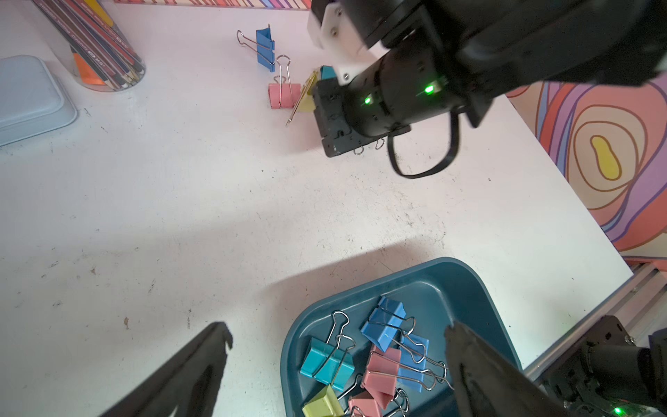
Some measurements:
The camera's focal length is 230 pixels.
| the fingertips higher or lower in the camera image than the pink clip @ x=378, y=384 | higher |
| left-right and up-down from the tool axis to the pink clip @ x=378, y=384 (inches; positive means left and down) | -1.8, 7.1 |
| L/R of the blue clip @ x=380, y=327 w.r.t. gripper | right |
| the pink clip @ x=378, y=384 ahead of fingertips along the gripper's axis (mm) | 77 |
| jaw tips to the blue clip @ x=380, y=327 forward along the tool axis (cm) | 12.4 |
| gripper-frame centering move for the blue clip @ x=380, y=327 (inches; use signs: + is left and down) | -2.2, 6.3 |
